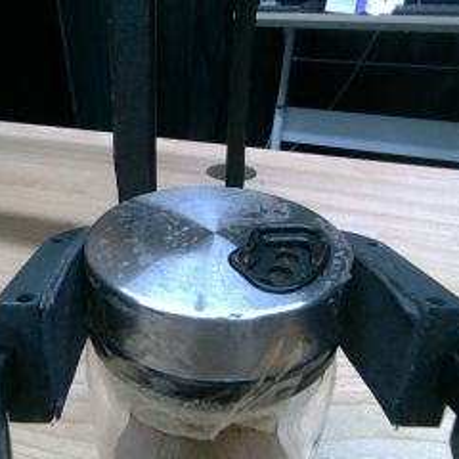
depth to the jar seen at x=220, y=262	3 in
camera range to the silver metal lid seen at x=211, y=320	2 in
